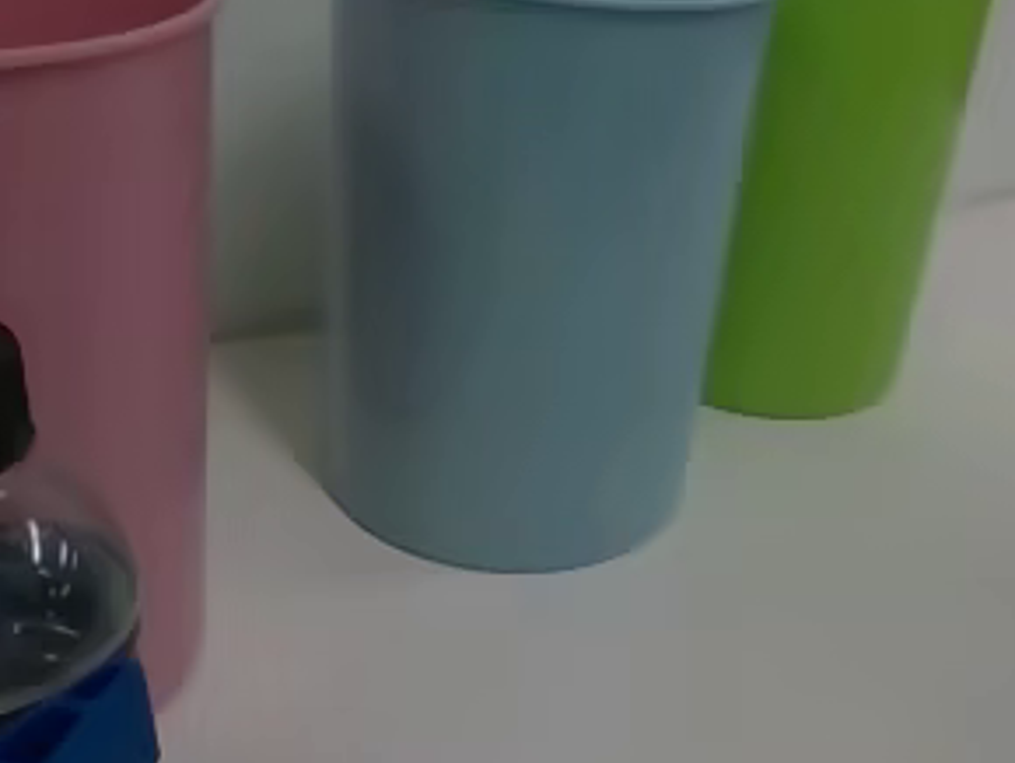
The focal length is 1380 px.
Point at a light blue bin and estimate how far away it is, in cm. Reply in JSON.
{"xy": [537, 173], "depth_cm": 44.8}
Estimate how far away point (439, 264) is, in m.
0.468
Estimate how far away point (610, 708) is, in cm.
45.7
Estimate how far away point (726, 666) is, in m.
0.485
